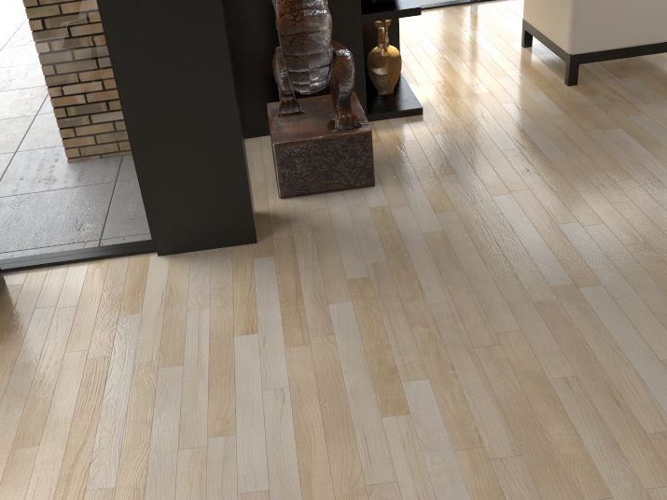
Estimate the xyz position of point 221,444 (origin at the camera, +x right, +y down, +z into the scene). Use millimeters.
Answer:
(-379, 657, 2722)

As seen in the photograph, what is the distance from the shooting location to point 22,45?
357cm

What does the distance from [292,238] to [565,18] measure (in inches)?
101

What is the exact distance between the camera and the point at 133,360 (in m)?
3.21

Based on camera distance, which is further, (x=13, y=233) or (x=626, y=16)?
(x=626, y=16)

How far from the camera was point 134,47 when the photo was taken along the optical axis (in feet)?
11.6

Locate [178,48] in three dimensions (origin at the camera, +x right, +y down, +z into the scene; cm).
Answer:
(-65, -83, 356)

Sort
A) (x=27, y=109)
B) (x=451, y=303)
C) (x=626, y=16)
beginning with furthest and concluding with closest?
(x=626, y=16)
(x=27, y=109)
(x=451, y=303)

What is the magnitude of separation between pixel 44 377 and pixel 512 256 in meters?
2.05

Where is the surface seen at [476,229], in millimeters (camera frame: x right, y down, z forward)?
(662, -87, 3936)

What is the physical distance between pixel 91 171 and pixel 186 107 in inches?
22.5

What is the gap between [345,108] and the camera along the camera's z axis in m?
4.42

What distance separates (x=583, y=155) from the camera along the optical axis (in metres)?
4.57

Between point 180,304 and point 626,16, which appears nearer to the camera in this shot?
point 180,304

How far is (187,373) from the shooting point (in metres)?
3.10

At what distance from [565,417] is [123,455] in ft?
4.88

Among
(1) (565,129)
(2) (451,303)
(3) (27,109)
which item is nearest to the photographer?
(2) (451,303)

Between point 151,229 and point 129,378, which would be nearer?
point 129,378

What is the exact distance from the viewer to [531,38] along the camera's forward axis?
6346 millimetres

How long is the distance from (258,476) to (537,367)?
1.09 meters

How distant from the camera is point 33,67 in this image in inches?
143

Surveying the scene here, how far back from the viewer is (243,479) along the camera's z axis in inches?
101

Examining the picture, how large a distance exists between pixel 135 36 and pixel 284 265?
3.78ft
